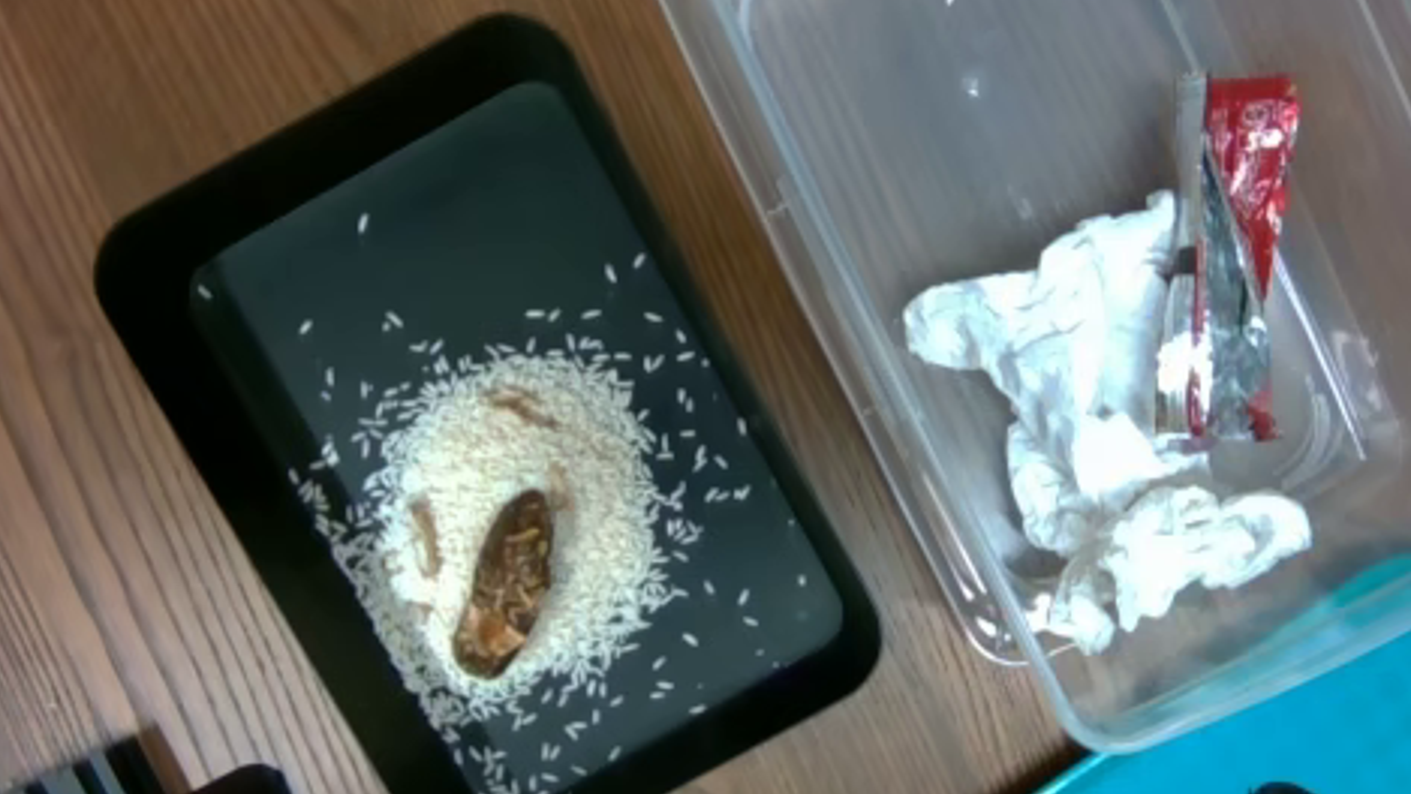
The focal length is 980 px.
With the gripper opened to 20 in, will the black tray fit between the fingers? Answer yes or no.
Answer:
yes
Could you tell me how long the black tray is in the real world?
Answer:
about 11.1 in
